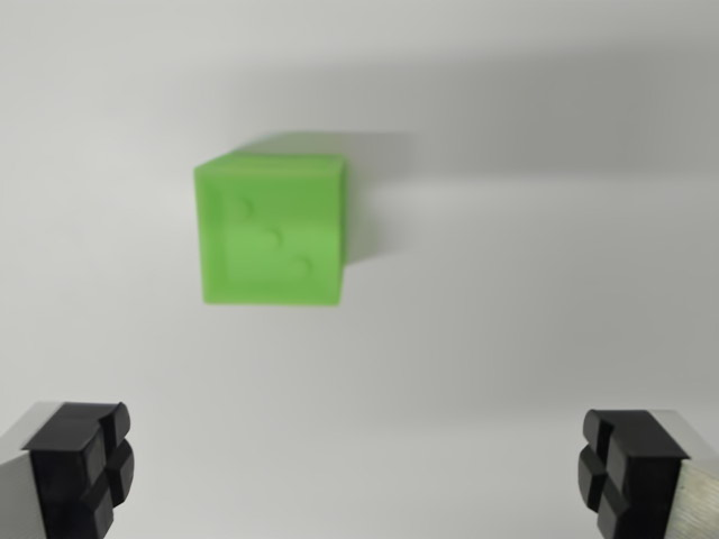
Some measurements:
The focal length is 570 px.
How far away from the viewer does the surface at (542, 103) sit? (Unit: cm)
The camera is 25.2 cm from the surface at (542, 103).
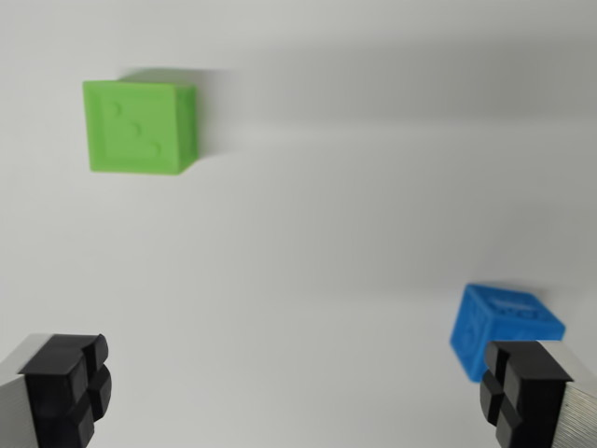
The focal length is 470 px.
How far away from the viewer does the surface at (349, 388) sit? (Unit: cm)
The camera is 39.9 cm from the surface at (349, 388).
